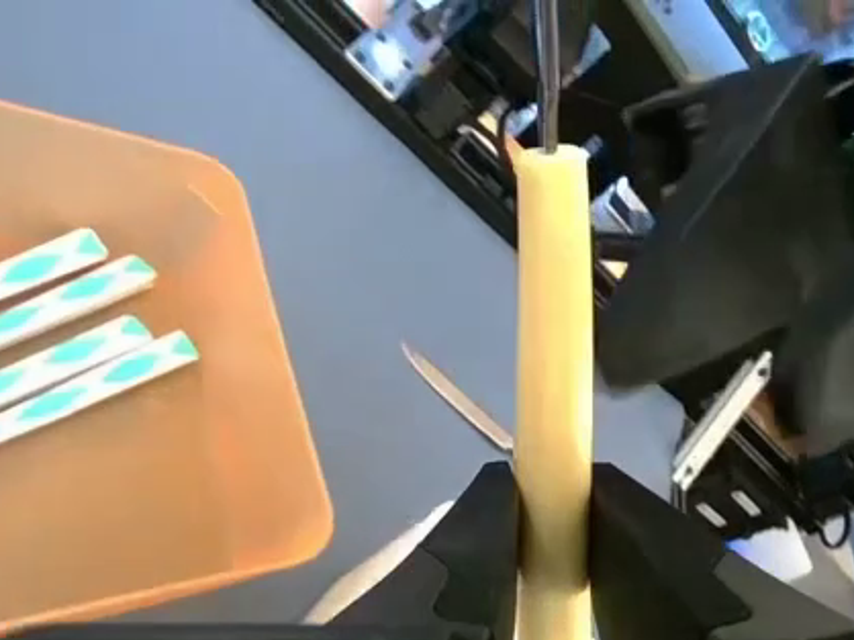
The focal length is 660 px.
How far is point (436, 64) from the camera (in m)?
0.547
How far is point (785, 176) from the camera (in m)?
0.130
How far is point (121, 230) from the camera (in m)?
0.301
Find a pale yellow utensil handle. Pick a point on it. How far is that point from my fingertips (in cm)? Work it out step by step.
Where the fingertips would meet: at (547, 491), depth ≈ 11.0 cm
Pale yellow utensil handle: at (554, 330), depth ≈ 9.8 cm
Ahead = object depth - fingertip depth = 9.8 - 11.0 = -1.2 cm
Right of the fingertips ≈ 0.0 cm
Down from the fingertips ≈ -2.6 cm
Total distance = √(ahead² + right² + down²) = √((-1.2)² + 0.0² + (-2.6)²) = 2.9 cm
